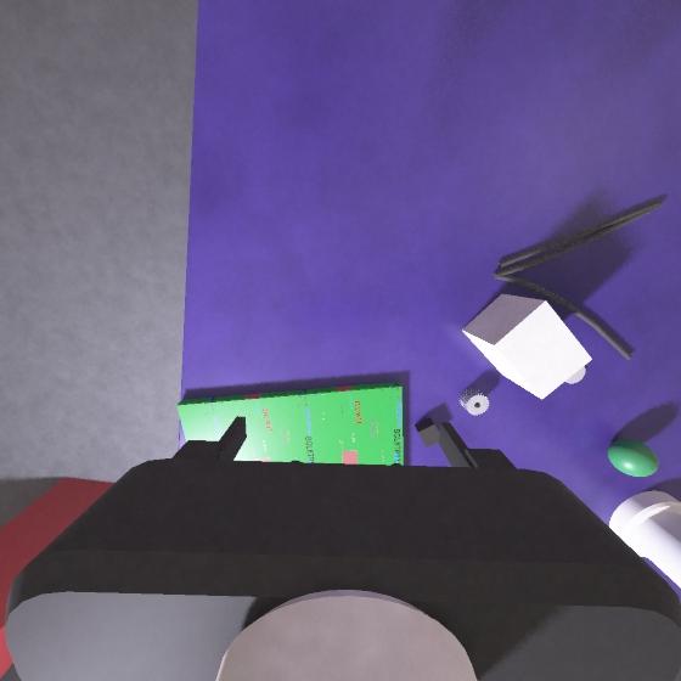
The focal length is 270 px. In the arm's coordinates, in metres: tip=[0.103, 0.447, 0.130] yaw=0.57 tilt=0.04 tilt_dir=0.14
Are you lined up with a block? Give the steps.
Block: at (428, 432)
Going straight down, the gripper lands at: (337, 350)
Offset right in the picture ~ 0.103 m
Offset up in the picture ~ -0.089 m
Picture right, in the arm's axes = (cos(yaw), sin(yaw)) = (cos(0.57), sin(0.57)) = (0.842, 0.540)
Picture up, in the arm's axes = (-sin(yaw), cos(yaw)) = (-0.540, 0.842)
Move = offset right * picture right + offset up * picture up = 0.103 * (0.842, 0.540) + (-0.089) * (-0.540, 0.842) = (0.135, -0.019) m
Target = tip + move = (0.103, 0.447) + (0.135, -0.019) = (0.238, 0.428) m
Distance to move = sqrt(0.135**2 + (-0.019)**2) = 0.136 m
Lined up (within 0.02 m)? 0.136 >= 0.02, so no
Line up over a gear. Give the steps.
Gear: at (473, 401)
Going straight down, the gripper lands at: (337, 350)
Offset right in the picture ~ 0.147 m
Offset up in the picture ~ -0.050 m
Picture right, in the arm's axes = (cos(yaw), sin(yaw)) = (cos(0.57), sin(0.57)) = (0.842, 0.540)
Picture up, in the arm's axes = (-sin(yaw), cos(yaw)) = (-0.540, 0.842)
Move = offset right * picture right + offset up * picture up = 0.147 * (0.842, 0.540) + (-0.050) * (-0.540, 0.842) = (0.151, 0.037) m
Target = tip + move = (0.103, 0.447) + (0.151, 0.037) = (0.254, 0.484) m
Distance to move = sqrt(0.151**2 + 0.037**2) = 0.155 m
Lined up already (within 0.02 m)? 0.155 >= 0.02, so no
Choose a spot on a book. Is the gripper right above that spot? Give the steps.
Book: at (307, 423)
Going straight down, the gripper lands at: (337, 350)
Offset right in the picture ~ -0.032 m
Offset up in the picture ~ -0.082 m
Picture right, in the arm's axes = (cos(yaw), sin(yaw)) = (cos(0.57), sin(0.57)) = (0.842, 0.540)
Picture up, in the arm's axes = (-sin(yaw), cos(yaw)) = (-0.540, 0.842)
Move = offset right * picture right + offset up * picture up = -0.032 * (0.842, 0.540) + (-0.082) * (-0.540, 0.842) = (0.017, -0.086) m
Target = tip + move = (0.103, 0.447) + (0.017, -0.086) = (0.120, 0.361) m
Distance to move = sqrt(0.017**2 + (-0.086)**2) = 0.088 m
Lined up (within 0.02 m)? 0.088 >= 0.02, so no
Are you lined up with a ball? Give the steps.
Ball: at (632, 457)
Going straight down, the gripper lands at: (337, 350)
Offset right in the picture ~ 0.327 m
Offset up in the picture ~ -0.109 m
Picture right, in the arm's axes = (cos(yaw), sin(yaw)) = (cos(0.57), sin(0.57)) = (0.842, 0.540)
Picture up, in the arm's axes = (-sin(yaw), cos(yaw)) = (-0.540, 0.842)
Move = offset right * picture right + offset up * picture up = 0.327 * (0.842, 0.540) + (-0.109) * (-0.540, 0.842) = (0.334, 0.085) m
Target = tip + move = (0.103, 0.447) + (0.334, 0.085) = (0.437, 0.532) m
Distance to move = sqrt(0.334**2 + 0.085**2) = 0.345 m
Lined up (within 0.02 m)? 0.345 >= 0.02, so no
